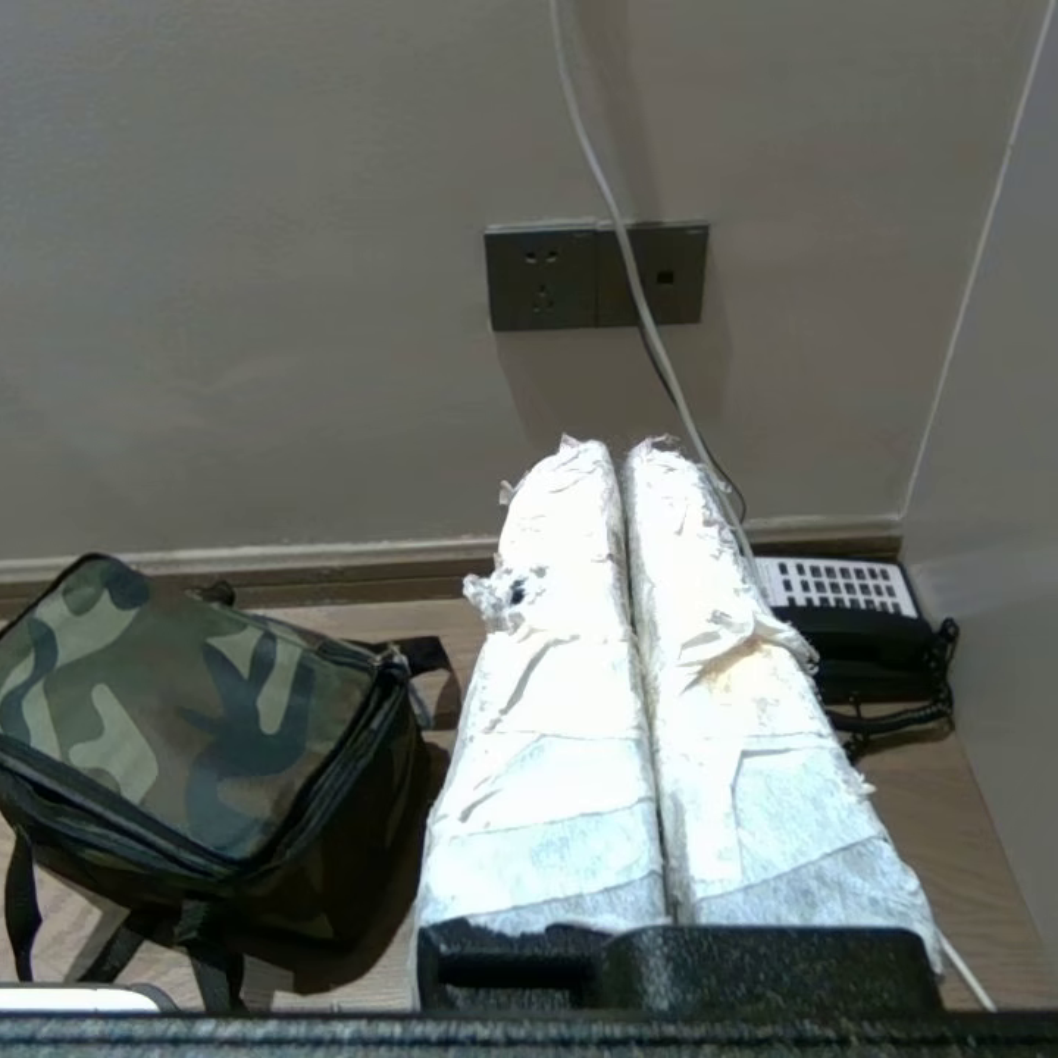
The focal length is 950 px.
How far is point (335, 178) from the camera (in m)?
0.70
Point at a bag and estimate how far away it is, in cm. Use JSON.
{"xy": [188, 736], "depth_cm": 67.4}
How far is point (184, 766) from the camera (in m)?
0.66
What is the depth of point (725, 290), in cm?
77.9
